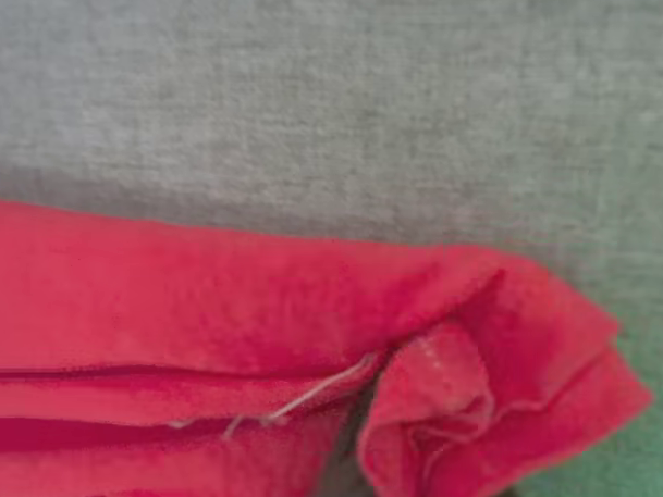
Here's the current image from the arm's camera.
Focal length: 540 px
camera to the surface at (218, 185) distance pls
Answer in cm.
9.1 cm
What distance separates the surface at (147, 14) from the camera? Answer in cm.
9.1 cm
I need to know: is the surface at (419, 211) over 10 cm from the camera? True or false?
False
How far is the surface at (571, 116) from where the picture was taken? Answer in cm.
6.5 cm
